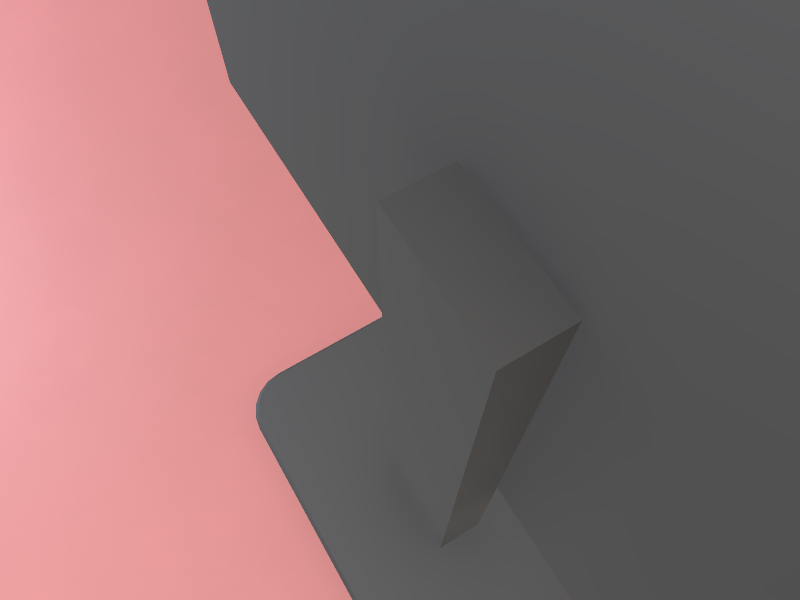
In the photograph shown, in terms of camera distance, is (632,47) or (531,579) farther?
(531,579)

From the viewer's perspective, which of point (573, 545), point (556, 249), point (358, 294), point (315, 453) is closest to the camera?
point (556, 249)

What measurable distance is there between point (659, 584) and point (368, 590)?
218 millimetres

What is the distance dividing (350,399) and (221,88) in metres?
0.269

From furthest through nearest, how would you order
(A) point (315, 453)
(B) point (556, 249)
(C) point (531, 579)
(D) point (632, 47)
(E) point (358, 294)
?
(E) point (358, 294), (A) point (315, 453), (C) point (531, 579), (B) point (556, 249), (D) point (632, 47)

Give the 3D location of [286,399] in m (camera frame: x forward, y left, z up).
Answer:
(0.459, 0.068, -0.059)

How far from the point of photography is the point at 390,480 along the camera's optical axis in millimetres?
438

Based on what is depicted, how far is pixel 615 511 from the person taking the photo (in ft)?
0.761

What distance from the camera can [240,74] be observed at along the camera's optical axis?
419 mm

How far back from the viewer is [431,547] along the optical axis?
1.383ft

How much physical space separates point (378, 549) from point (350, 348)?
12.0 centimetres

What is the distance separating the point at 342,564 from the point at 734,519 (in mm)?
286

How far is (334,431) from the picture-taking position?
45.0 cm

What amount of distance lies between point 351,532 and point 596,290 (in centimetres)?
29.1

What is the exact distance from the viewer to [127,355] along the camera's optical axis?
48.2 centimetres

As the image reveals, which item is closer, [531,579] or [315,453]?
[531,579]

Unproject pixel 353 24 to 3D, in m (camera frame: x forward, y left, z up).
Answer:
(0.230, 0.014, 0.082)

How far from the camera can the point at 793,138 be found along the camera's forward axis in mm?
104

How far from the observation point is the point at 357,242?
36.4cm

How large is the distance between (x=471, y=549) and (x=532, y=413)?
0.657ft

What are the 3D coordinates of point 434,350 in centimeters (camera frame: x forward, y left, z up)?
(22.2, -1.0, -1.5)

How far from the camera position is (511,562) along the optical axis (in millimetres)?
418
